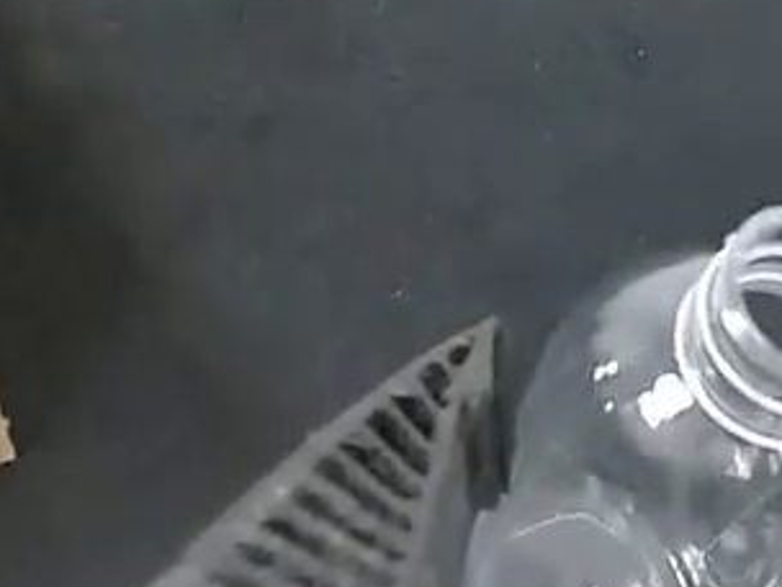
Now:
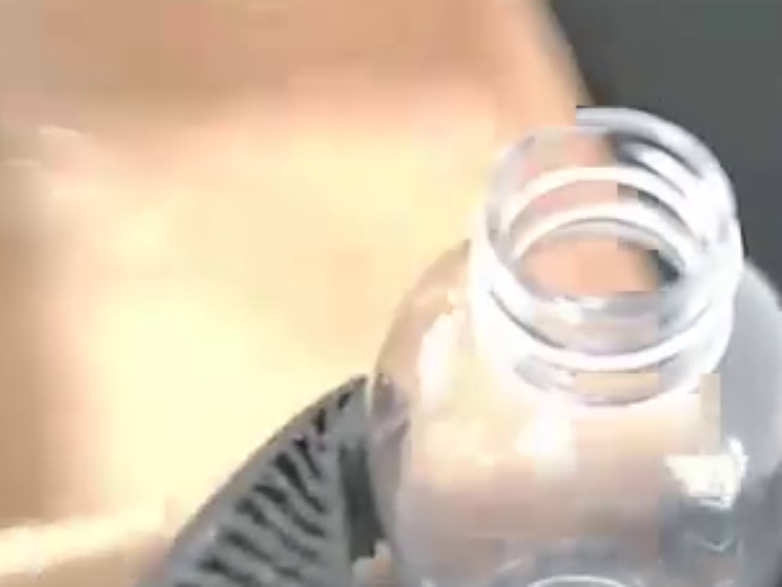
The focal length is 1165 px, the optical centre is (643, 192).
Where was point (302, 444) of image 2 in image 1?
on the gripper
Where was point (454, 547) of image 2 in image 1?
moved
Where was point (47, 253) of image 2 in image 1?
out of view
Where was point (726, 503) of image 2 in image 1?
moved
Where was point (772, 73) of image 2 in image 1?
out of view
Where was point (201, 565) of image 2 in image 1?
on the gripper
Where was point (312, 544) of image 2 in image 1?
on the gripper
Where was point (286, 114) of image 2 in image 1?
out of view
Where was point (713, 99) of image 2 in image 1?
out of view
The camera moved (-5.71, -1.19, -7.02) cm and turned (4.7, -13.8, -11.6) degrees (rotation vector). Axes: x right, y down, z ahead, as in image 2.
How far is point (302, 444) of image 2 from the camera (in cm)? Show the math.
In image 1: it moves with the camera, so can't triangulate
Depth ≈ 11.1 cm
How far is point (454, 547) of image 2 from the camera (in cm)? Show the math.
In image 1: it moved, so can't triangulate
Depth ≈ 10.9 cm
